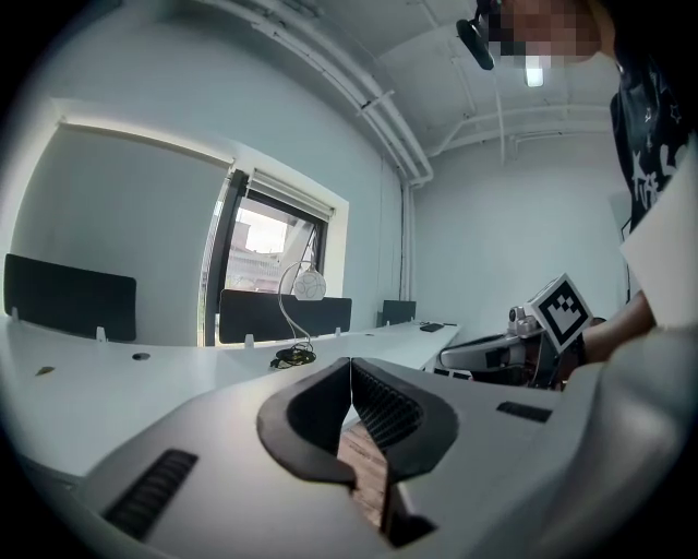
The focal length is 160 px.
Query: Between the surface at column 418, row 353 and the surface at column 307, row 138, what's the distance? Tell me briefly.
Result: Looks like 1.53 meters.
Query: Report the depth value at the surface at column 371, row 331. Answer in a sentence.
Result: Its depth is about 1.26 meters.
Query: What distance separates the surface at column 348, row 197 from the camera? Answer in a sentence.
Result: Its depth is about 1.25 meters.
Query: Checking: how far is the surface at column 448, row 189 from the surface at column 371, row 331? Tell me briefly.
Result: Close to 2.23 meters.
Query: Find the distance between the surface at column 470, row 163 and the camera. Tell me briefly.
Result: About 1.76 meters.
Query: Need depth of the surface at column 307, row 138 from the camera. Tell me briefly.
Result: About 0.93 meters from the camera.
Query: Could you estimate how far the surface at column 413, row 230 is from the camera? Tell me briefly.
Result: Roughly 2.22 meters.
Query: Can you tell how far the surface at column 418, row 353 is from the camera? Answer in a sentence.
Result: I'd estimate 0.77 meters.
